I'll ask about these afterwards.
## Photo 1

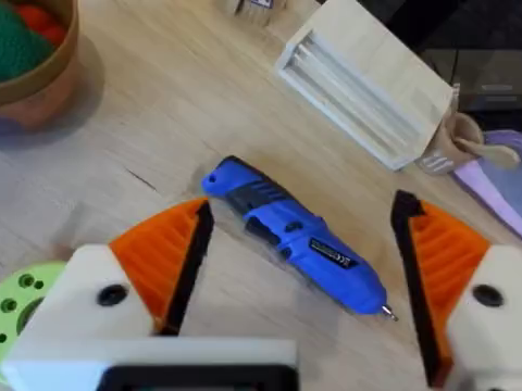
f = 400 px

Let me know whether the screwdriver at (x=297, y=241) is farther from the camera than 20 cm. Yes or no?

yes

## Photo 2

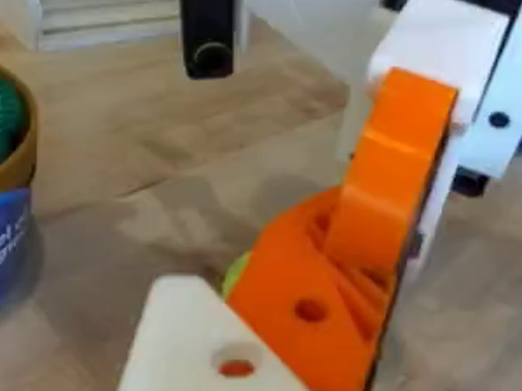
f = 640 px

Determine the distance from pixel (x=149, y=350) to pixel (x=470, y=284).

roughly 35.3 cm

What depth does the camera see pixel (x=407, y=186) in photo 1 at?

I'd estimate 45.5 cm.

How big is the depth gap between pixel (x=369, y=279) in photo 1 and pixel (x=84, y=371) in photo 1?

25.6 cm farther.

